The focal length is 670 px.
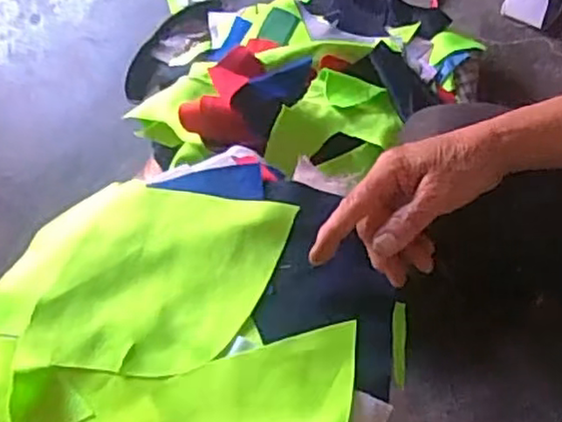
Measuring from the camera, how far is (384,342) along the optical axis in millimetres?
500

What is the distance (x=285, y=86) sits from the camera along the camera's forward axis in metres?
0.929

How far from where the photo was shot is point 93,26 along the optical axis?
1.302 m

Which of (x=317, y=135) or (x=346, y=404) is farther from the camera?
(x=317, y=135)

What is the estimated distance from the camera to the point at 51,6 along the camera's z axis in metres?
1.331

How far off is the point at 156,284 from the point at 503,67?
0.703 metres

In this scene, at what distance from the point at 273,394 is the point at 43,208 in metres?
0.809

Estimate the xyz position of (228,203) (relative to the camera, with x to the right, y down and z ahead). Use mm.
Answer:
(-37, -6, 547)

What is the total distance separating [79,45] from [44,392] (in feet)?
2.933

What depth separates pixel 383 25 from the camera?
0.997m

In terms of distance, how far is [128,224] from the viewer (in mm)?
565

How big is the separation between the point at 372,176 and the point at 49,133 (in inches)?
36.79

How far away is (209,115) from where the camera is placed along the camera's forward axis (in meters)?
0.884

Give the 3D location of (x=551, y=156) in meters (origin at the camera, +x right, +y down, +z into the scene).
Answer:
(0.189, -0.038, 0.440)

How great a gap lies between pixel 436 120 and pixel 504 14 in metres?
0.609

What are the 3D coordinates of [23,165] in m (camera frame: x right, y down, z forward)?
(-0.406, -0.077, 1.240)

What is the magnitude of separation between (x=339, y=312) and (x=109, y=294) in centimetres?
17.3

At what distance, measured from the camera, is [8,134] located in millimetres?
1271

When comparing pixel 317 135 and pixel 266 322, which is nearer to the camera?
pixel 266 322

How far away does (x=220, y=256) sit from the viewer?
1.738ft
